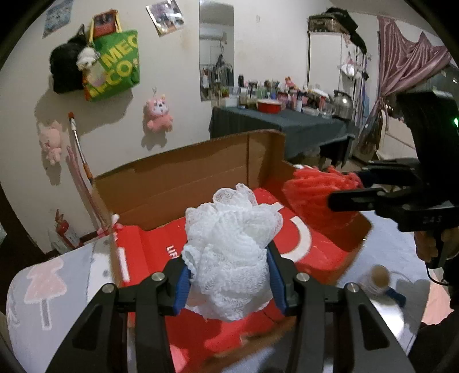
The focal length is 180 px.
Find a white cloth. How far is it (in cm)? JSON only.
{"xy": [230, 232], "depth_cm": 9.3}
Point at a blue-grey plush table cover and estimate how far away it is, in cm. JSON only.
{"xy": [305, 131], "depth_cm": 89.7}
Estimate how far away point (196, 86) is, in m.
1.054
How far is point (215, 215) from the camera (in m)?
0.106
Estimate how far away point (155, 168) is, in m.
0.258
